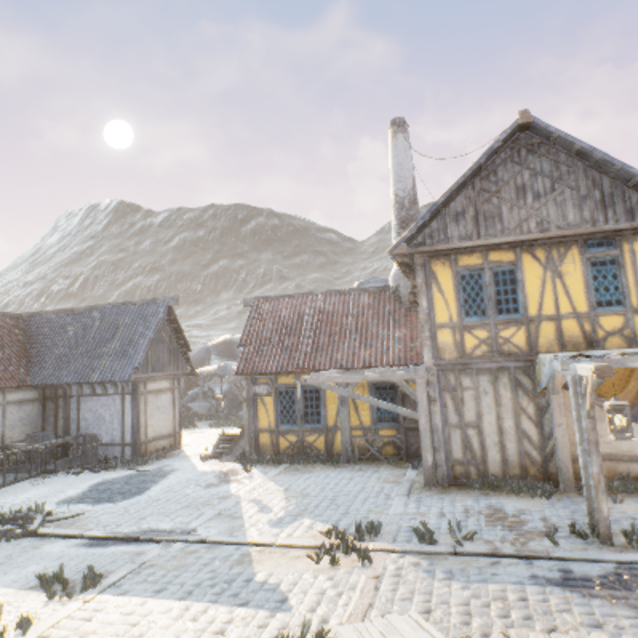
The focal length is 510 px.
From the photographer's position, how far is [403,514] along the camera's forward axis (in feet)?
36.7

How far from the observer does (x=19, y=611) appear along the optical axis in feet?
25.3

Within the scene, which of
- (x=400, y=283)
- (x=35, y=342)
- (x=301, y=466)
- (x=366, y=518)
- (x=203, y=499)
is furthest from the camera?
(x=35, y=342)

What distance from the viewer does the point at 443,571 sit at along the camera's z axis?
8.27 meters

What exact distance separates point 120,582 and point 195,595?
4.85ft

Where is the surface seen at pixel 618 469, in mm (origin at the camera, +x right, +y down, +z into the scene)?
(6832, 3399, 12247)

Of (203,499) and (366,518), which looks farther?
(203,499)

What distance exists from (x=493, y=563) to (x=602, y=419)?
5.69 meters

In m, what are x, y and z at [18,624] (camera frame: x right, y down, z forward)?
(-4.05, 4.08, 7.10)

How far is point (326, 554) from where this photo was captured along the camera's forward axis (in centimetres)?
915

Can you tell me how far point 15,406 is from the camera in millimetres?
18459

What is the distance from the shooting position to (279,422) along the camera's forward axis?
1764 cm

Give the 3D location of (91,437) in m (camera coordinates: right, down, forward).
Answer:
(-8.25, 4.24, 18.69)

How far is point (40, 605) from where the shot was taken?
788 centimetres

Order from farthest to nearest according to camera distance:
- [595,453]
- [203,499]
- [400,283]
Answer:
[400,283] → [203,499] → [595,453]

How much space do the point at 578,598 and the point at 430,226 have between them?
867cm

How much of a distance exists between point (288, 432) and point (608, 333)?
10.0 m

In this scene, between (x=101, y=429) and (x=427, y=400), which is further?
(x=101, y=429)

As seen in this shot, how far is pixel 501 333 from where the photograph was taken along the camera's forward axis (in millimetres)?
13000

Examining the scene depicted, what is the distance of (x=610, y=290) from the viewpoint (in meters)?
12.4

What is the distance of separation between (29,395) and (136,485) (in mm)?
7050

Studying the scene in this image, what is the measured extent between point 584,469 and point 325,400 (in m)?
8.94

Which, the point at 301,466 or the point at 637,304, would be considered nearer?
the point at 637,304
